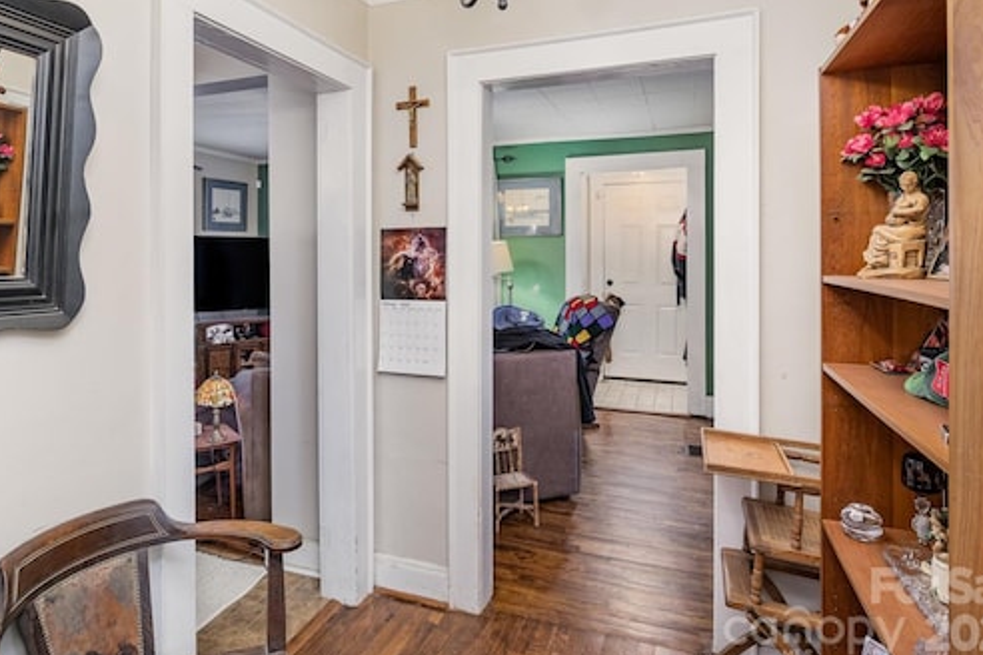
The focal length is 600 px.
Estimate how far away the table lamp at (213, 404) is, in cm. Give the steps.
Edges: (214, 371), (216, 437)
Real size ≈ 35.0 cm
Size in pixels = √((216 − 214)² + (437 − 371)²) = 66 px
Depth = focal length × real size ÷ size in pixels = 600 × 35.0 ÷ 66 = 318.2 cm
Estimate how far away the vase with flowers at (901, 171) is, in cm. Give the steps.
Edges: (894, 103), (894, 275)
Real size ≈ 35.1 cm
Size in pixels = 275 − 103 = 172 px
Depth = focal length × real size ÷ size in pixels = 600 × 35.1 ÷ 172 = 122.4 cm
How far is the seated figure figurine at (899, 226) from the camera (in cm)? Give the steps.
Edges: (905, 171), (896, 277)
Real size ≈ 21.6 cm
Size in pixels = √((905 − 896)² + (277 − 171)²) = 106 px
Depth = focal length × real size ÷ size in pixels = 600 × 21.6 ÷ 106 = 122.3 cm
